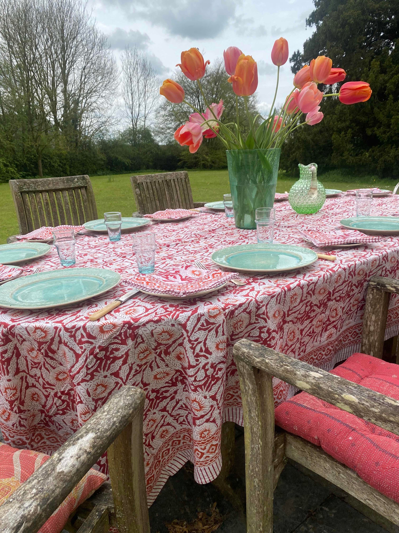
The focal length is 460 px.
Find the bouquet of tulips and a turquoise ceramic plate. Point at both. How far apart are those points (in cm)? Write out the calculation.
Bouquet of tulips: pixel (247, 87), depth ≈ 118.8 cm
Turquoise ceramic plate: pixel (264, 257), depth ≈ 111.3 cm
Offset across the image ≈ 44.6 cm
Depth offset = 118.8 - 111.3 = 7.5 cm
Total distance = √(offset across the image² + depth offset²) = √(44.6² + 7.5²) = 45.2 cm
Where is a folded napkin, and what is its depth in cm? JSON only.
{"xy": [181, 280], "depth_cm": 96.6}
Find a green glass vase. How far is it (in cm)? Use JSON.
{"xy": [251, 182], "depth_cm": 134.6}
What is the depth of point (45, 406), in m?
0.918
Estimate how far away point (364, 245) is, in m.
1.198
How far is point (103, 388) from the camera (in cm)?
84.1
